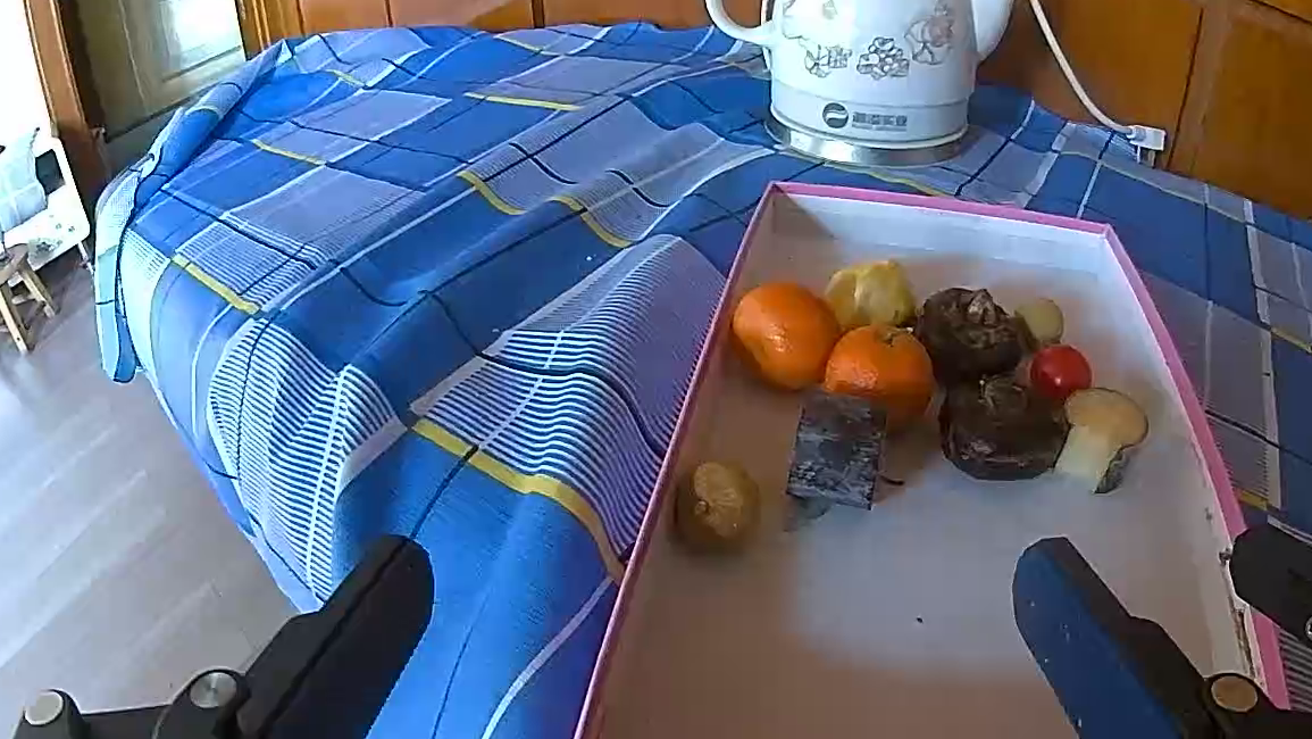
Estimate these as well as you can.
If the picture stays fixed, which way must the frame move to put the white ceramic kettle in the centre, right or left?
right

If something is placed just left of the dark wrinkled fruit at x=1001, y=432 in the picture, is it on the side of the dark wrinkled fruit at x=1001, y=432 that faces the orange at x=786, y=329?
yes

In a depth map coloured red for near and blue for far, would the white ceramic kettle be redder than the dark wrinkled fruit at x=1001, y=432?
no

Suppose a robot must pull the white ceramic kettle, not push it, so it lines up with the image centre. Which side of the white ceramic kettle should the gripper hold, left or right?
left

In image terms, which way, right or left, should the gripper shift to go from the orange at x=786, y=329 over to the dark wrinkled fruit at x=1001, y=432?
right

